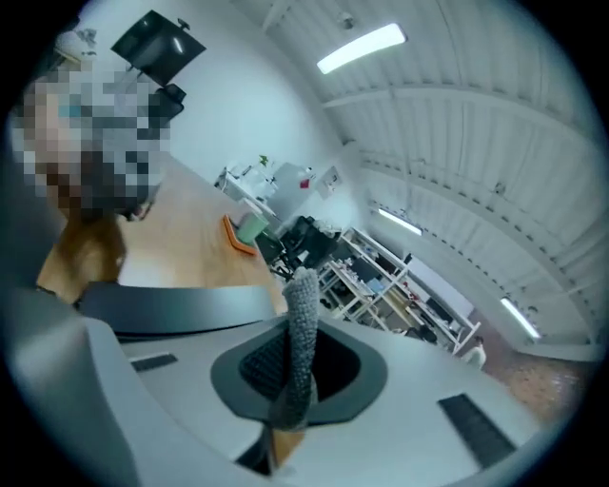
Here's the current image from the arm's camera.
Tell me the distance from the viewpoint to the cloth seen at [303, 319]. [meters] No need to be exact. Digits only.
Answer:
0.08
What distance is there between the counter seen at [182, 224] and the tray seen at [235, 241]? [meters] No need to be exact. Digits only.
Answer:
0.16
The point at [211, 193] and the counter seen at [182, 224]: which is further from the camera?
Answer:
point at [211, 193]
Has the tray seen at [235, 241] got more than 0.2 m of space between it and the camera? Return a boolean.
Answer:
True
